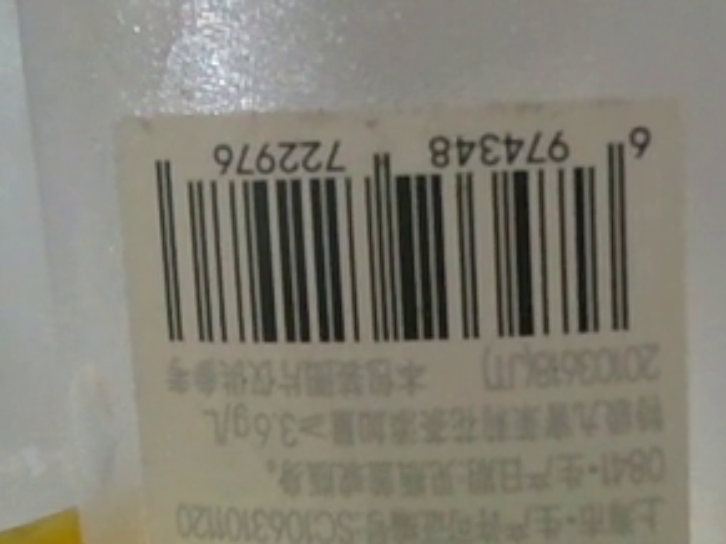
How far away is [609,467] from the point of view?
58 millimetres

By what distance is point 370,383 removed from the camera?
0.058 meters

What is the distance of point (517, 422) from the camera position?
0.058 metres

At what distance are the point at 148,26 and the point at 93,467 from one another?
2.8cm

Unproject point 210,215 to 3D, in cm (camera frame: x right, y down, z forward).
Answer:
(-0.9, -0.3, 5.9)

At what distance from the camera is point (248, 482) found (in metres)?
0.060

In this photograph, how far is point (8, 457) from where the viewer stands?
132 millimetres

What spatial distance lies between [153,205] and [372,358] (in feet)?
0.052

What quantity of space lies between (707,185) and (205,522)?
36 millimetres

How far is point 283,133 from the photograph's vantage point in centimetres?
5.8

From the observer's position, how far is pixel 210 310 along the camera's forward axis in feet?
0.195

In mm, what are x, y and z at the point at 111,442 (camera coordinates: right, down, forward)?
(-15, 10, 64)

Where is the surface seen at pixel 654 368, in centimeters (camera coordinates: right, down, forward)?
(1.7, 0.6, 5.8)

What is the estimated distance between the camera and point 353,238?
57mm

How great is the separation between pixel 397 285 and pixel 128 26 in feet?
0.075

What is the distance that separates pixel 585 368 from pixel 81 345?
0.103ft

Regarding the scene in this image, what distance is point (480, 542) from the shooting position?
0.059 meters
